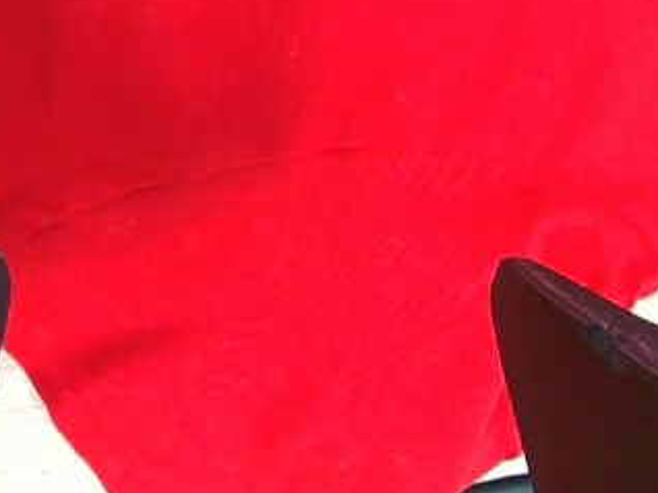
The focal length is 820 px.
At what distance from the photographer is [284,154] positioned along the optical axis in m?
0.194

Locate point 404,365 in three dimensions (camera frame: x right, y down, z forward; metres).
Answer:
(0.020, 0.032, 0.229)

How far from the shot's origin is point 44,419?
202 mm

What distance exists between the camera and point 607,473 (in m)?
0.107

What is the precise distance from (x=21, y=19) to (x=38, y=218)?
4.4 cm

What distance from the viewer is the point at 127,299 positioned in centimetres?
19.5

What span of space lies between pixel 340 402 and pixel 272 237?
0.054 metres

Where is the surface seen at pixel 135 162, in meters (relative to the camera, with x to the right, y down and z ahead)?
(-0.044, -0.019, 0.181)

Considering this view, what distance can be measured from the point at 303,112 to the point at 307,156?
0.036ft

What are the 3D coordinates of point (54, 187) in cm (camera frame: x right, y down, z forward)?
(-6.1, -1.3, 17.7)

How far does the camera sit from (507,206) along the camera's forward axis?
222 millimetres

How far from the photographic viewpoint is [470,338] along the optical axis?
23.2 cm

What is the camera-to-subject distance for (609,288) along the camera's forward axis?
244 millimetres

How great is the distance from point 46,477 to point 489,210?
5.30 inches

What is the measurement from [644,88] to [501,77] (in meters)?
0.045

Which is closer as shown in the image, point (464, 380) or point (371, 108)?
point (371, 108)

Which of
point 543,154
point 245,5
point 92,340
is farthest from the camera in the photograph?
point 543,154

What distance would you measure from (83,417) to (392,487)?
0.088 meters

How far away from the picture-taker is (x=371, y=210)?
20.9cm

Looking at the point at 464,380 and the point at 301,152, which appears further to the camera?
the point at 464,380

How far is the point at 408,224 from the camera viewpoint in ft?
0.702

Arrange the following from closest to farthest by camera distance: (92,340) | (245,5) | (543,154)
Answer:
(245,5) < (92,340) < (543,154)

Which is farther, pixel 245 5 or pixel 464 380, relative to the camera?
pixel 464 380
